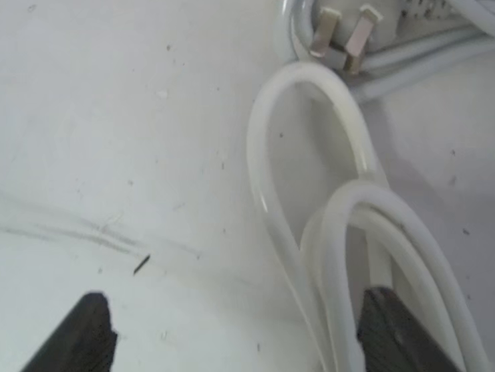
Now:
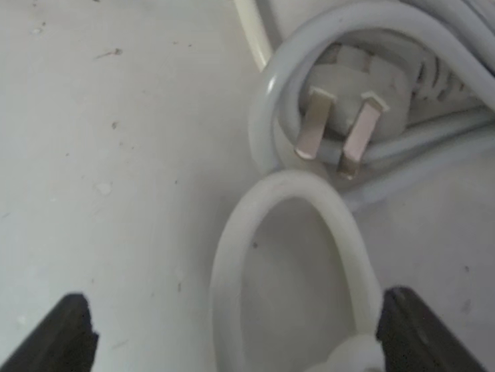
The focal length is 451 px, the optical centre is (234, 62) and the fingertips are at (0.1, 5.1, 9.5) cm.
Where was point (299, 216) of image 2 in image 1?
[315, 112]
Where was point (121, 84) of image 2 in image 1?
[173, 17]
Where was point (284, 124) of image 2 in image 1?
[298, 31]
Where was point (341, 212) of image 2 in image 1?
[342, 92]
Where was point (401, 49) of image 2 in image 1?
out of view
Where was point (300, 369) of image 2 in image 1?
[313, 211]
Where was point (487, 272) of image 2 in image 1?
[471, 155]
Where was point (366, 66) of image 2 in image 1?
out of view
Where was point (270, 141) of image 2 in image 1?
[289, 41]
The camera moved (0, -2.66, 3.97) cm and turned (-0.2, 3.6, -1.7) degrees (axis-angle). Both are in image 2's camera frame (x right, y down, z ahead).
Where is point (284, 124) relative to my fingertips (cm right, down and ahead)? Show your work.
In image 1: (298, 31)
Lens distortion: small, but non-square pixels can throw off triangulation
Depth by eye ≈ 13.1 cm
Right of the camera = (x − centre x) × depth / focal length = (284 − 234) × 13.1 / 451 = 1.5 cm
Down from the camera = (y − centre y) × depth / focal length = (124 − 62) × 13.1 / 451 = 1.8 cm
Offset = (right, down, depth) − fingertips = (1.5, 1.8, 13.1) − (0.1, 5.1, 9.5) = (1.4, -3.3, 3.6) cm
If I closed now, would that point be between the fingertips? no
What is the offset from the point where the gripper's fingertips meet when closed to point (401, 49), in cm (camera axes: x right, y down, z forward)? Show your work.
In image 1: out of view, so can't triangulate
Depth by eye ≈ 13.4 cm
Right of the camera = (x − centre x) × depth / focal length = (401 − 234) × 13.4 / 451 = 5.0 cm
Down from the camera = (y − centre y) × depth / focal length = (49 − 62) × 13.4 / 451 = -0.4 cm
Offset = (right, down, depth) − fingertips = (5.0, -0.4, 13.4) − (0.1, 5.1, 9.5) = (4.9, -5.5, 3.9) cm
If I closed now, would that point be between the fingertips? no
